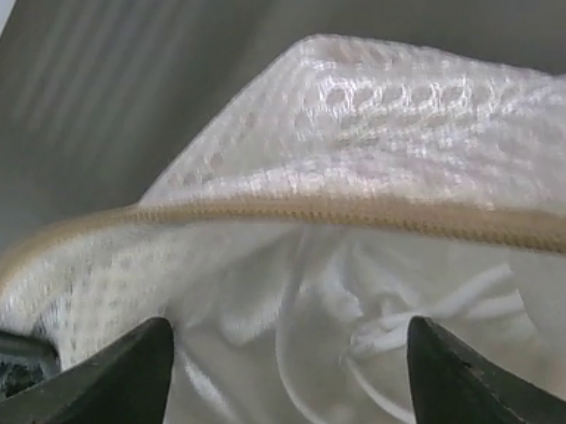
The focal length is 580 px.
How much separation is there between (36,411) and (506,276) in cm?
12.1

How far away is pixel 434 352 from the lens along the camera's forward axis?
12.0cm

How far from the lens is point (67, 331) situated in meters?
0.131

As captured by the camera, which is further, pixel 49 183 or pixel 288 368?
pixel 49 183

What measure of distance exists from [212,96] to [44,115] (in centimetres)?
7.2

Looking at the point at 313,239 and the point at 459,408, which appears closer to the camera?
the point at 459,408

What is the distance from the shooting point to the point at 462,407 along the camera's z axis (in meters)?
0.099

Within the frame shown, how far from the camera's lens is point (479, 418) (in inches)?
3.53

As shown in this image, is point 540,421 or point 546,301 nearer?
point 540,421

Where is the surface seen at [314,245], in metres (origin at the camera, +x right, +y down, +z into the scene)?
(0.010, 0.010, 0.173)

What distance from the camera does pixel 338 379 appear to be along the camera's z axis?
171 mm

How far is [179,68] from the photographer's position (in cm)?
20.7

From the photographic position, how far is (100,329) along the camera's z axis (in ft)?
0.440

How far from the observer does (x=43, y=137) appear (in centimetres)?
22.8

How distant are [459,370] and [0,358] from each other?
0.314 ft

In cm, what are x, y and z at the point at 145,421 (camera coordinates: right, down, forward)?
(-2.9, 4.4, 11.9)

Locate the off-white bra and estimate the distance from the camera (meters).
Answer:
(342, 364), 0.171 meters

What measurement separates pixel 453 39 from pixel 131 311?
12.1 centimetres
